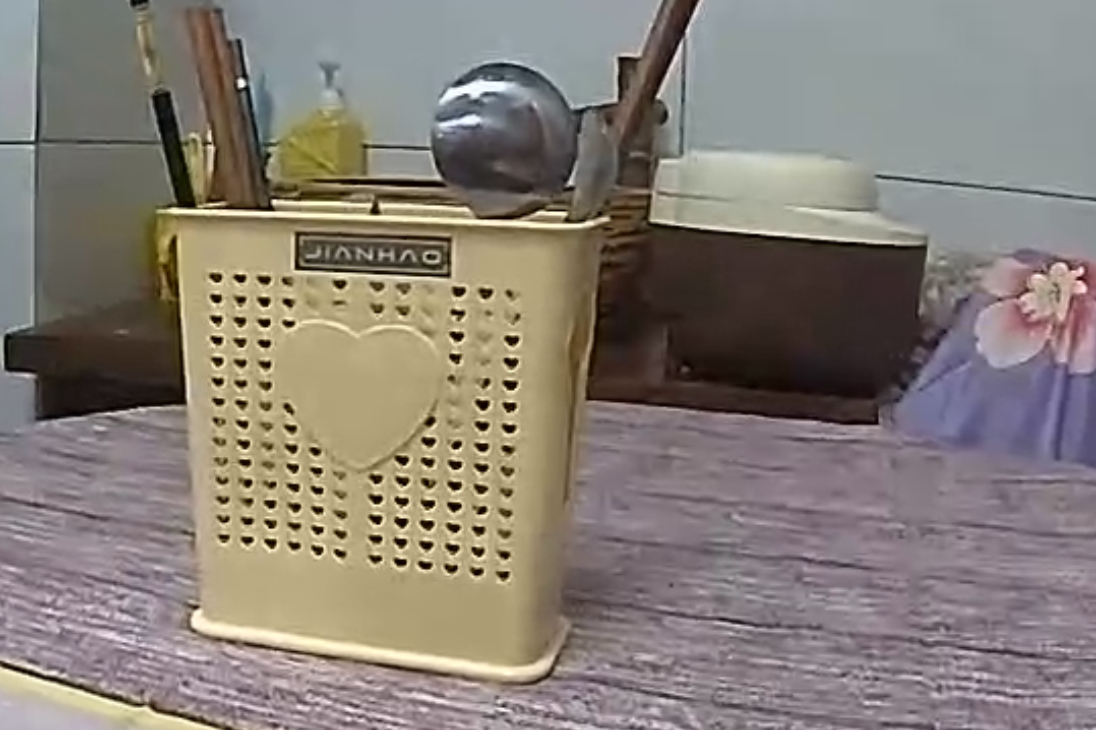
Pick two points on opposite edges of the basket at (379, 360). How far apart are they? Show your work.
Real size ≈ 13.1 cm
Opposite edges: (188, 414), (573, 448)
Apparent size = √((573 − 188)² + (448 − 414)²) = 386 px
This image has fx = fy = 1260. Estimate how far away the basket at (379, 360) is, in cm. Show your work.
Distance = focal length × real size ÷ apparent size = 1260 × 13.1 ÷ 386 = 42.8 cm
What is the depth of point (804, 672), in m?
0.415
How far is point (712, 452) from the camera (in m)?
0.723
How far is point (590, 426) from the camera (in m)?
0.786
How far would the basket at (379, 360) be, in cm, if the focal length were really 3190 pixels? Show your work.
Distance = focal length × real size ÷ apparent size = 3190 × 13.1 ÷ 386 = 108.3 cm
